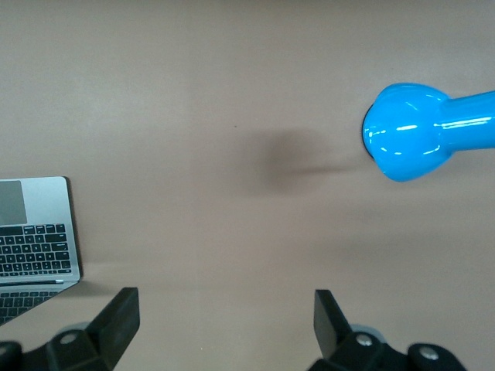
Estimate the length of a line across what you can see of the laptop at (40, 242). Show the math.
Actual size ≈ 22.7 cm
Endpoints: (40, 178), (40, 303)
Size in the image = 303 − 178 = 125 px
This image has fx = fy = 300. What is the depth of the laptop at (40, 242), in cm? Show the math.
Depth = focal length × actual size / size in the image = 300 × 22.7 / 125 = 54.5 cm
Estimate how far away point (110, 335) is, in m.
0.119
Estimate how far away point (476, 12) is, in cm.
54.0
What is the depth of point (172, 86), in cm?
54.9
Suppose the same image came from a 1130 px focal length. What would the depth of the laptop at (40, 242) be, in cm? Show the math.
Depth = focal length × actual size / size in the image = 1130 × 22.7 / 125 = 205.2 cm
